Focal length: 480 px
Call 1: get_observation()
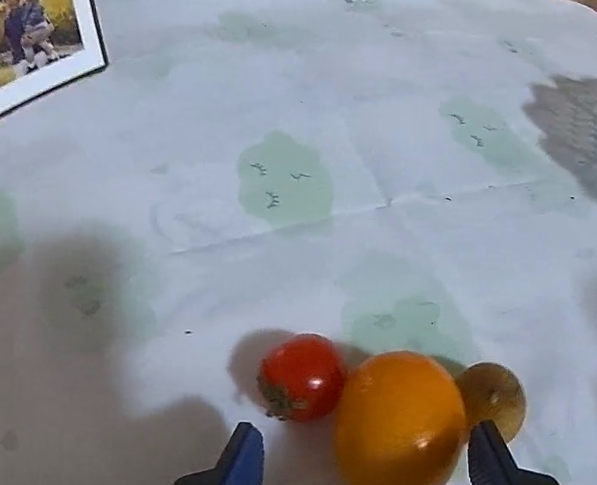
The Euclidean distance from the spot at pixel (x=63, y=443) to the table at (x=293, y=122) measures 192 mm.
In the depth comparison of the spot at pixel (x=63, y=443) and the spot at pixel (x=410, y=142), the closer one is the spot at pixel (x=63, y=443).
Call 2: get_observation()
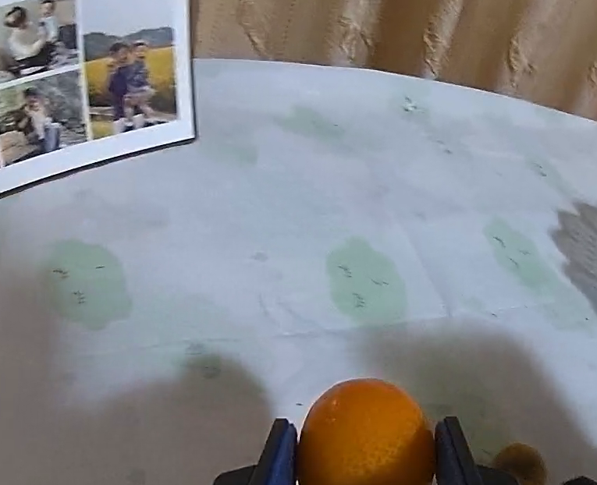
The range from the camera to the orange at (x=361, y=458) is 102 mm.
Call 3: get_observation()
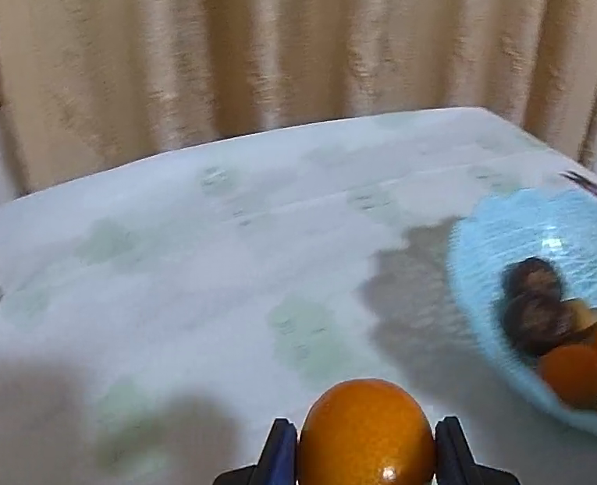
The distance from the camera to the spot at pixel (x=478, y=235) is 302 mm.
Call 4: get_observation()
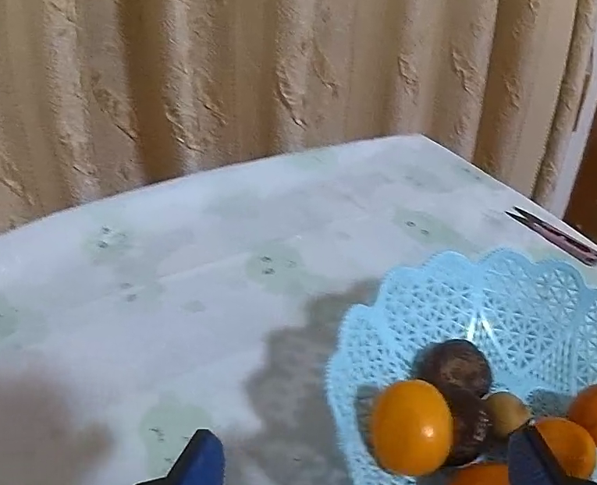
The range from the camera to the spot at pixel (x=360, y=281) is 350 mm.
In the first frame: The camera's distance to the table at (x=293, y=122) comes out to 256 mm.
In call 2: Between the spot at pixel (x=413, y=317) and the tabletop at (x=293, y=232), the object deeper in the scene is the tabletop at (x=293, y=232).
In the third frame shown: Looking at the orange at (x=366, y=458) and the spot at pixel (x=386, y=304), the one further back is the spot at pixel (x=386, y=304).
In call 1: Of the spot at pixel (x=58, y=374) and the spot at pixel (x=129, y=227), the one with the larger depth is the spot at pixel (x=129, y=227).
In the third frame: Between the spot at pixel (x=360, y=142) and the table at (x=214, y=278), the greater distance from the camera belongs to the spot at pixel (x=360, y=142).
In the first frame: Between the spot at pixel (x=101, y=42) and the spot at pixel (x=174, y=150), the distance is 137 mm.
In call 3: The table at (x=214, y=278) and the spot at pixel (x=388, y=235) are 139 mm apart.
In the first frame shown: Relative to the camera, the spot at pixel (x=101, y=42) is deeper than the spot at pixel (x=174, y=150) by 60 mm.
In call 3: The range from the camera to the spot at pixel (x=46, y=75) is 557 mm.
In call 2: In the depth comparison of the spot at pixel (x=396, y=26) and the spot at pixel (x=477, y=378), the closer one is the spot at pixel (x=477, y=378).
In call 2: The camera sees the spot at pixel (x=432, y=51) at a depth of 644 mm.
